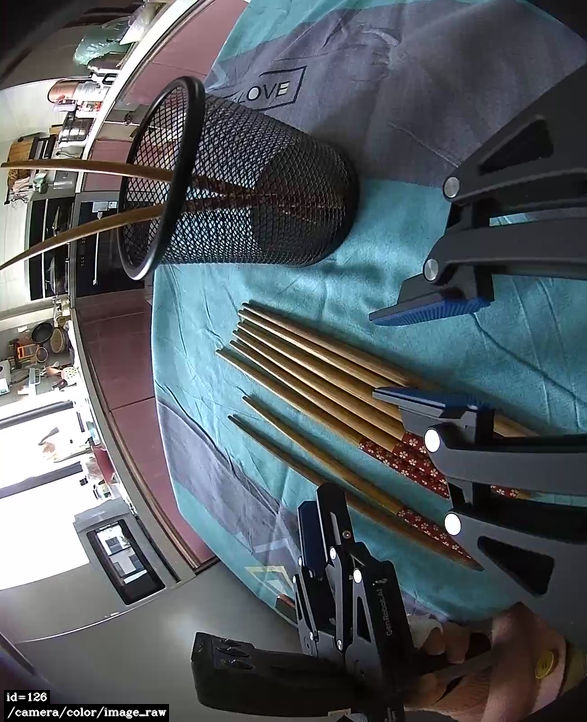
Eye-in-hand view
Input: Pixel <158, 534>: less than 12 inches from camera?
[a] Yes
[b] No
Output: b
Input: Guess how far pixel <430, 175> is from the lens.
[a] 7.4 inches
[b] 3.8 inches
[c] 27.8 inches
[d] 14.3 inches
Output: b
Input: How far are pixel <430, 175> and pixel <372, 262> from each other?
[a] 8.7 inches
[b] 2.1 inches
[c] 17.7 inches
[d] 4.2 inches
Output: b
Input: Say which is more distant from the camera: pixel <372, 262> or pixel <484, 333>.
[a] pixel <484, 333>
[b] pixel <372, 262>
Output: b
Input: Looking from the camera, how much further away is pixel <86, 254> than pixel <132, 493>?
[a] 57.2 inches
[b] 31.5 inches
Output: b
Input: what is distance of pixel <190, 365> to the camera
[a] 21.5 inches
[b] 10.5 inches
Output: b
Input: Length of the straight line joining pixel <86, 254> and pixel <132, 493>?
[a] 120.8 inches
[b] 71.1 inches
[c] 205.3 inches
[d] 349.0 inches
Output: b
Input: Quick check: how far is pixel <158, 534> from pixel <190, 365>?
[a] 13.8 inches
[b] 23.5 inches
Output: b
